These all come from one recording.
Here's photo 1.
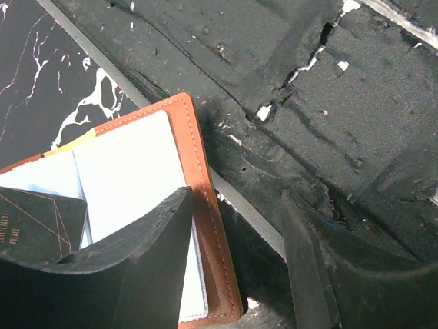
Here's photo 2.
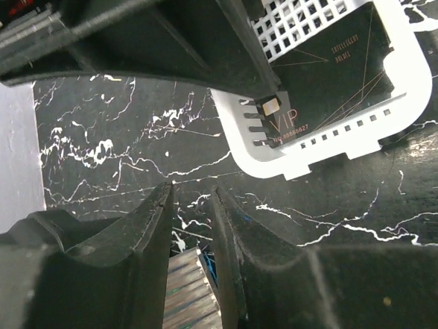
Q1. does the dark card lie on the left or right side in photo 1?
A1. left

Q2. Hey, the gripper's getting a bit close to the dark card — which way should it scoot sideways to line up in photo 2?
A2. right

